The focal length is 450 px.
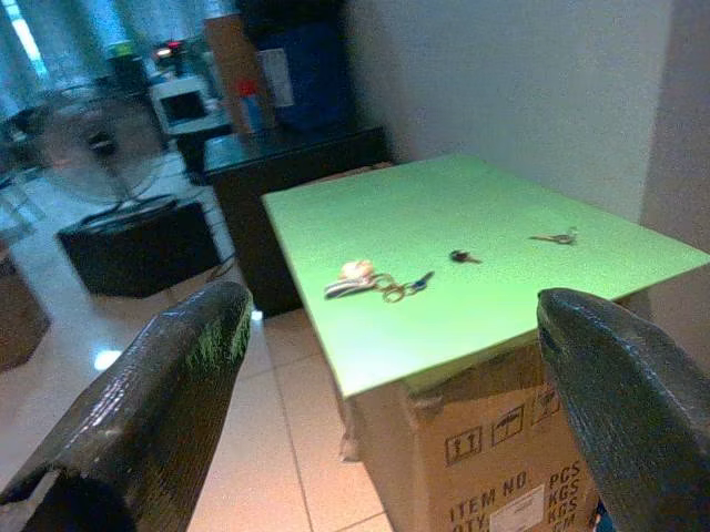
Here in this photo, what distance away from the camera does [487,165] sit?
2.990 ft

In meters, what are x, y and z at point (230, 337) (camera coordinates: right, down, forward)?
(-0.026, 0.013, 0.088)

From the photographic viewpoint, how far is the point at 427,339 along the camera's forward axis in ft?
1.575

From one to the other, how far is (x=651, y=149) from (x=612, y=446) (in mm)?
622

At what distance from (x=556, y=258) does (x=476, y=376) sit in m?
0.203

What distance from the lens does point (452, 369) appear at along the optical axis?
46.4cm

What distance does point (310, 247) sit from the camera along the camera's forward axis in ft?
2.331

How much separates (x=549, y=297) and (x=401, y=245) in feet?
1.898

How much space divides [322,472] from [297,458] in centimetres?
7.2

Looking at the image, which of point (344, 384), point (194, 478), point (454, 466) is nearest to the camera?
point (194, 478)

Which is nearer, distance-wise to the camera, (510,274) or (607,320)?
(607,320)

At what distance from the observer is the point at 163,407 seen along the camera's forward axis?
64 mm

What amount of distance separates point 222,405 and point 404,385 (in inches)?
14.96

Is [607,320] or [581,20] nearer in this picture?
[607,320]

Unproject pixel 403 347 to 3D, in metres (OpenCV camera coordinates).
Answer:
(0.042, 0.078, 0.475)

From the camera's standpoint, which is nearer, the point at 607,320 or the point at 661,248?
the point at 607,320

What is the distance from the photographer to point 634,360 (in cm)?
6.8

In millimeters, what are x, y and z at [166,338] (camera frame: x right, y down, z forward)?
(-31, 10, 72)

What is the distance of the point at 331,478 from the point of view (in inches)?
38.43

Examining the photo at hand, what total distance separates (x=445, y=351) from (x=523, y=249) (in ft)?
0.760

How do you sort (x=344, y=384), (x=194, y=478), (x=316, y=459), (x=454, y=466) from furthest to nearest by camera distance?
(x=316, y=459) > (x=454, y=466) > (x=344, y=384) > (x=194, y=478)

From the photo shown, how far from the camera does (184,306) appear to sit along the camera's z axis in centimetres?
8.2

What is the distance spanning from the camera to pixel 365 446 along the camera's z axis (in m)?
0.883
